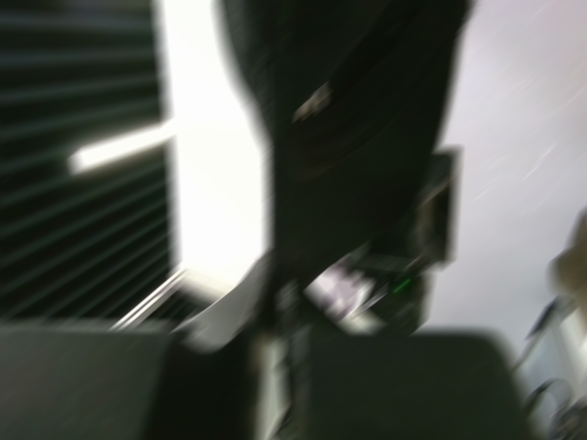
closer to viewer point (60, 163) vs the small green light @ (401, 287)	The small green light @ (401, 287)
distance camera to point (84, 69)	1.8 m
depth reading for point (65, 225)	2.0 m
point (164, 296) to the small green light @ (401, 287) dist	0.8 m
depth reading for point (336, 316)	0.1 m
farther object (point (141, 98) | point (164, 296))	Point (141, 98)
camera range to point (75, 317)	2.4 m
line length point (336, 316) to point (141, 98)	2.5 m
